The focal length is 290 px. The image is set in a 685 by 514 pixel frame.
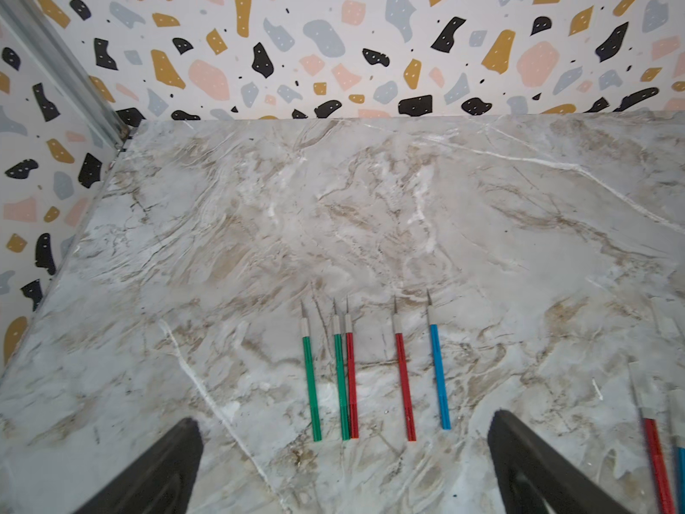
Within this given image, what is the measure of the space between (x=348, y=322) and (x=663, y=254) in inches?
15.00

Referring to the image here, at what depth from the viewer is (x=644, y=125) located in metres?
0.450

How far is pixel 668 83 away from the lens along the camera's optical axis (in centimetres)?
45.8

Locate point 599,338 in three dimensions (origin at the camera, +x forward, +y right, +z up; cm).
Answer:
(30.1, 26.8, -8.0)

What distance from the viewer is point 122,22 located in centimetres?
39.7

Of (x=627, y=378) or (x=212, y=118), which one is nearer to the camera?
(x=627, y=378)

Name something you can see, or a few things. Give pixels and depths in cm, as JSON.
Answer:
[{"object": "uncapped carving knives", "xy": [351, 378], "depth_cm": 28.8}, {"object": "back wall", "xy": [334, 57], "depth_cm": 43.5}]

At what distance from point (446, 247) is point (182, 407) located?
0.336 metres

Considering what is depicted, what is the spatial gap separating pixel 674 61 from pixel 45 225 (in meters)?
0.935

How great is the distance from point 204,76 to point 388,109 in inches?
11.66

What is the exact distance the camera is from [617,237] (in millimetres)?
358

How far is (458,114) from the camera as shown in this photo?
0.504 meters

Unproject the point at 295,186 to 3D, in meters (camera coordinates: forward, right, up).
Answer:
(0.420, -0.069, 0.093)

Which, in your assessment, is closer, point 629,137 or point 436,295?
point 436,295

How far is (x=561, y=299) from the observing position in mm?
323

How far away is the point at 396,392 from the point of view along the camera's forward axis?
284 millimetres

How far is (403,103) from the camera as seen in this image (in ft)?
1.609

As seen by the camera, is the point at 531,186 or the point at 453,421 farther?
the point at 531,186
